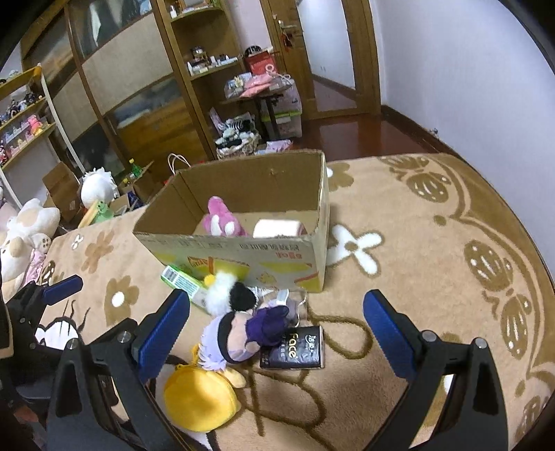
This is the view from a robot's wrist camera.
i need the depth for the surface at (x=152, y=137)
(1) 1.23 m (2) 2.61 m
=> (1)
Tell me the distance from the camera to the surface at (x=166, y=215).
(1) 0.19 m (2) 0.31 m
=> (2)
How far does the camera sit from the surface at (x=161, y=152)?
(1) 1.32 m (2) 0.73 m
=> (1)
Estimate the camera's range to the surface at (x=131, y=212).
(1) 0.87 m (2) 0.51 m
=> (2)
